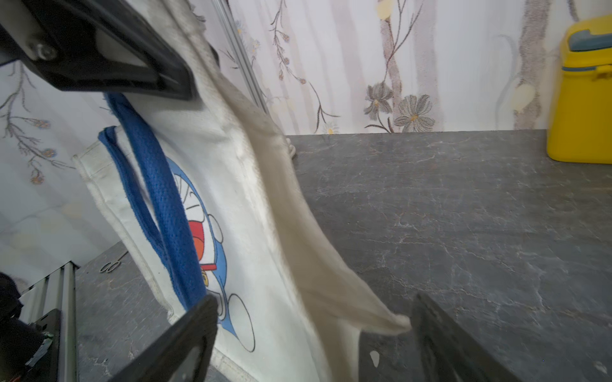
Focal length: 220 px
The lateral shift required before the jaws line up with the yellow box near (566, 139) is 14.6 inches to the right.
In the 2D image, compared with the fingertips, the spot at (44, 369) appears lower.
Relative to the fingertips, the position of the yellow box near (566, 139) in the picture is higher.
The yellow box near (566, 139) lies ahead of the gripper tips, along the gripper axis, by 9.8 inches.
